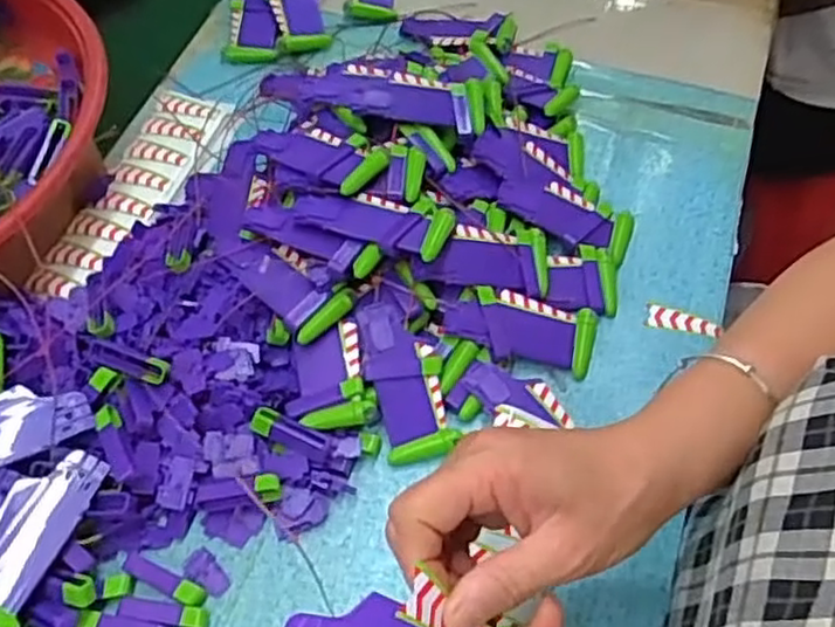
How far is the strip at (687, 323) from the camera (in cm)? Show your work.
Opposite edges: (646, 314), (721, 328)
True size ≈ 4.7 cm
Size in pixels = sqrt((721 - 646)^2 + (328 - 314)^2) = 76 px
Focal length ≈ 810 px
Distance from the camera = focal length * true size / size in pixels = 810 * 4.7 / 76 = 50.1 cm
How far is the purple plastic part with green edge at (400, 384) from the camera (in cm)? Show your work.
Opposite edges: (385, 302), (424, 460)
True size ≈ 9.3 cm
Size in pixels = sqrt((424 - 385)^2 + (460 - 302)^2) = 163 px
Distance from the camera = focal length * true size / size in pixels = 810 * 9.3 / 163 = 46.2 cm
